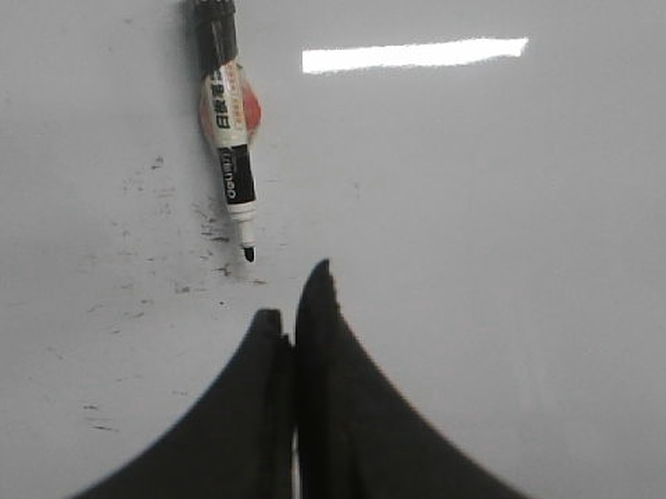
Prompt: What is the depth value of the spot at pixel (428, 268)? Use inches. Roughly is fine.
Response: 14 inches.

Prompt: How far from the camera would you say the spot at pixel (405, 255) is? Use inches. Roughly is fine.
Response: 14 inches.

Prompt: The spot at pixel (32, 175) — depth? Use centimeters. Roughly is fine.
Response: 33 centimeters.

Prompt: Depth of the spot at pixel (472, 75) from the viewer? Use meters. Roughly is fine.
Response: 0.34 meters.

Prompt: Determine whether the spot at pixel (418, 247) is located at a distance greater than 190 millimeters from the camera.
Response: Yes.

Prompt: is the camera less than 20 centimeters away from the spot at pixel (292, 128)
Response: No.

